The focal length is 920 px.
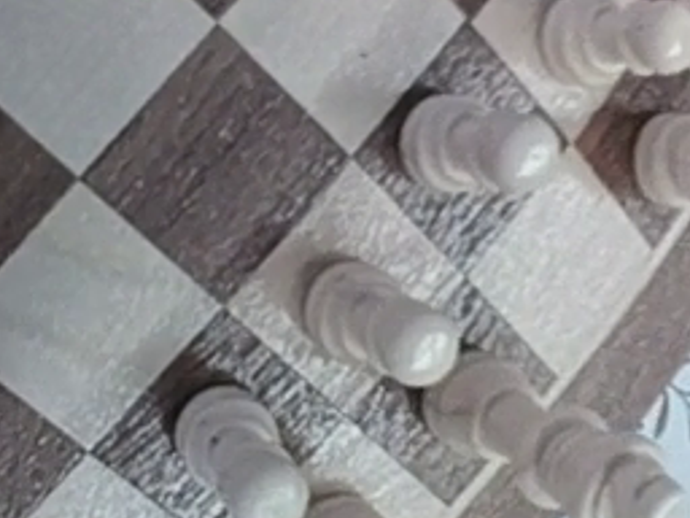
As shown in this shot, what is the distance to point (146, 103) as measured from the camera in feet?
0.422

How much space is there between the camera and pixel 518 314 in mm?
162

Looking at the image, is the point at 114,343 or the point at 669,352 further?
the point at 669,352

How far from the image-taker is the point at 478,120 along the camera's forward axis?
13.4 cm

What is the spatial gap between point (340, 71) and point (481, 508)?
84mm

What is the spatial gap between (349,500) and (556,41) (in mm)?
84

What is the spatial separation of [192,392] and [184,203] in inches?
1.17

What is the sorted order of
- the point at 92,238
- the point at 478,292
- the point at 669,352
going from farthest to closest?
the point at 669,352
the point at 478,292
the point at 92,238

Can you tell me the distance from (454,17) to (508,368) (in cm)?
5.8

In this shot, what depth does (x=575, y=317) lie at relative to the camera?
0.167 metres

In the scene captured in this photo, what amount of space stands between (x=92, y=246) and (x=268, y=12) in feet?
0.143

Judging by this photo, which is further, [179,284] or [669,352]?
[669,352]

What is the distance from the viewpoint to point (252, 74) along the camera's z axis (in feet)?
0.440

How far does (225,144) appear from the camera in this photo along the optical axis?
0.441 feet

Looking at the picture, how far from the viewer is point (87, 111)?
0.412 feet

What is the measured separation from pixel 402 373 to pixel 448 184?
3.3cm

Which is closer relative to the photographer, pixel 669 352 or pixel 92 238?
pixel 92 238

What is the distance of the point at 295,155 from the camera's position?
0.139 metres

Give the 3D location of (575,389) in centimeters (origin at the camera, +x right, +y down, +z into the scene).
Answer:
(4.4, 2.5, 17.1)

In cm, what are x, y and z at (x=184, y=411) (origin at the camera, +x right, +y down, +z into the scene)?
(-2.4, 2.4, 13.9)

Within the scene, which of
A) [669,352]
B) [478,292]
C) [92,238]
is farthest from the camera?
[669,352]

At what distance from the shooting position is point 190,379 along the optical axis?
139mm

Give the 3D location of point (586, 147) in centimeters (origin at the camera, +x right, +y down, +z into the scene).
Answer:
(4.4, -1.9, 16.1)
